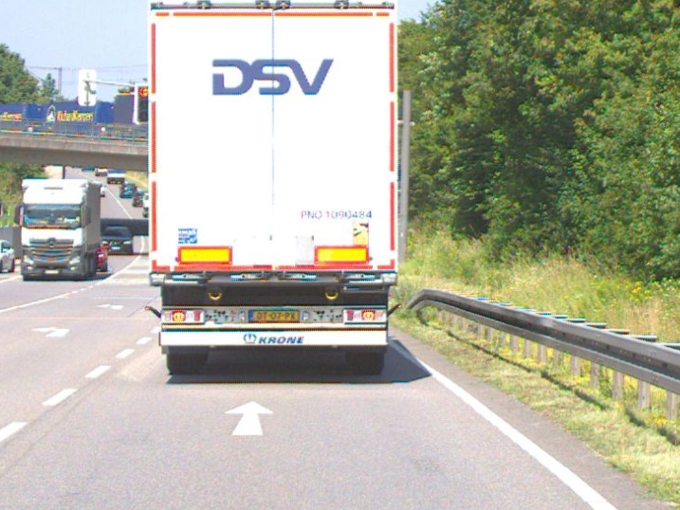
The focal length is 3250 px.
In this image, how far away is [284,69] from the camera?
32.9m

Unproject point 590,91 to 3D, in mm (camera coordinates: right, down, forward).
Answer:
(5355, -3471, 69478)

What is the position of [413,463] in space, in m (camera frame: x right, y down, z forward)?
(0.49, 1.38, 21.63)

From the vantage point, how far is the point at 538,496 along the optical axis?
61.9ft

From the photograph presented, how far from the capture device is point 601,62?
73912mm

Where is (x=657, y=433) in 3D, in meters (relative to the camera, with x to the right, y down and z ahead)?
(2.34, 1.30, 23.85)

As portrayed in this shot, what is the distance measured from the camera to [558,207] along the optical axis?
3109 inches

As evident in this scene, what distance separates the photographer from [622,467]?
21094mm

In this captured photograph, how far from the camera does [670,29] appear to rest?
224 ft

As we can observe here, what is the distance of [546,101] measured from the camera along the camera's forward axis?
3013 inches

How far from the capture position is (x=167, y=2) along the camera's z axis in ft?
108

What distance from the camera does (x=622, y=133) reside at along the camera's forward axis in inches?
2734
